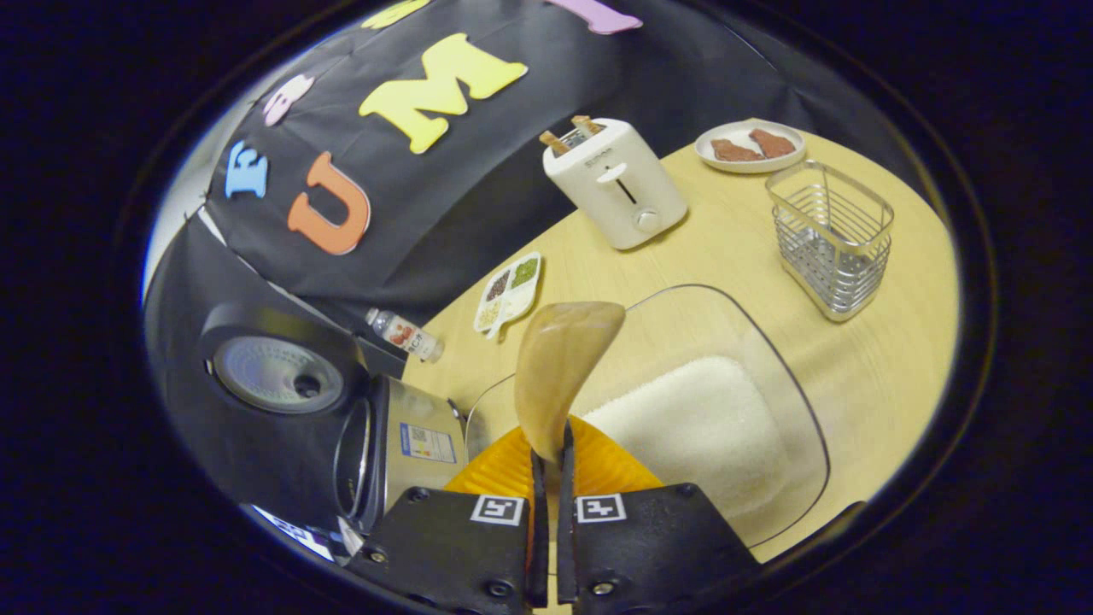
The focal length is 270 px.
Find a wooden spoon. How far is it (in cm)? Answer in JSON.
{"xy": [570, 331], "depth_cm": 8.4}
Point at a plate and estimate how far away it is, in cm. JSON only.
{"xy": [745, 167], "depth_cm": 25.6}
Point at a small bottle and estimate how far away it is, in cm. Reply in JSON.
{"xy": [393, 327], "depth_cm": 49.7}
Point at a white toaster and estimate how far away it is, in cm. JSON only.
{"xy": [601, 165], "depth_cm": 25.0}
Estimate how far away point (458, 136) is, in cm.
48.7
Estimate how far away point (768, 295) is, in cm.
19.4
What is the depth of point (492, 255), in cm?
70.9
